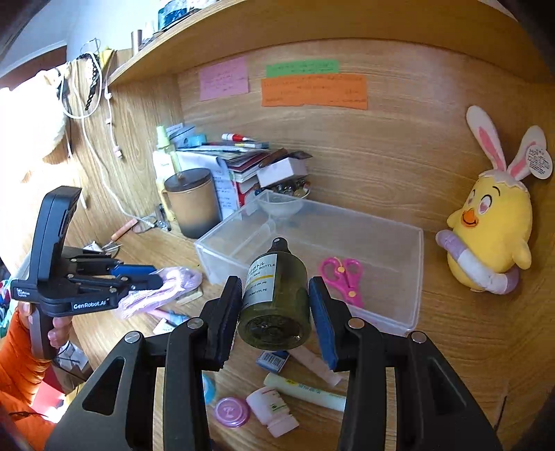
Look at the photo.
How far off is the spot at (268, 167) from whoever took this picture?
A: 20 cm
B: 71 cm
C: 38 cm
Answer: C
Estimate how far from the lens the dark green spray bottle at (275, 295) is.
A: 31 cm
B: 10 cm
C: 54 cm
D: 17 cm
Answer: B
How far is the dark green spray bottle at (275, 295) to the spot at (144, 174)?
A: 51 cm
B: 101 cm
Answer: A
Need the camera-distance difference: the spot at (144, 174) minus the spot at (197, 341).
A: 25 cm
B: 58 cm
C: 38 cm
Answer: C
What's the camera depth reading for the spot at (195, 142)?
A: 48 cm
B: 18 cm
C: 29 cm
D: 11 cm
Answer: A
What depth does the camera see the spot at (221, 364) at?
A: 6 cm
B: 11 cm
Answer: A
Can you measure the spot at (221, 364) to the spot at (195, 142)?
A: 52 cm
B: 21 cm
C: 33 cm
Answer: A
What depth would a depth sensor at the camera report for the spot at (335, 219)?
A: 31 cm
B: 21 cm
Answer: A
